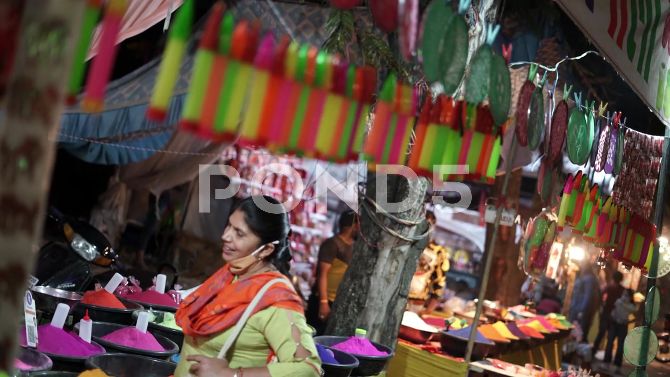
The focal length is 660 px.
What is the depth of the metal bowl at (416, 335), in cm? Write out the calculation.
Opposite edges: (399, 329), (431, 337)
Real size ≈ 24.7 cm
Size in the image = sqrt((431 - 399)^2 + (337 - 329)^2) = 33 px
Distance = focal length * real size / size in the image = 660 * 24.7 / 33 = 494.0 cm
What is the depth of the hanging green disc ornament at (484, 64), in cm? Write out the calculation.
Opposite edges: (488, 24), (474, 103)
Real size ≈ 27.2 cm
Size in the image = sqrt((488 - 474)^2 + (103 - 24)^2) = 80 px
Distance = focal length * real size / size in the image = 660 * 27.2 / 80 = 224.4 cm
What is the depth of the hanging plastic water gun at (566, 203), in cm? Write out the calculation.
Opposite edges: (581, 170), (558, 229)
Real size ≈ 35.1 cm
Size in the image = sqrt((581 - 558)^2 + (229 - 170)^2) = 63 px
Distance = focal length * real size / size in the image = 660 * 35.1 / 63 = 367.7 cm
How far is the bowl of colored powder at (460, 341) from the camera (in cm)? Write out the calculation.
Opposite edges: (439, 334), (494, 345)
Real size ≈ 38.5 cm
Size in the image = sqrt((494 - 439)^2 + (345 - 334)^2) = 56 px
Distance = focal length * real size / size in the image = 660 * 38.5 / 56 = 453.8 cm
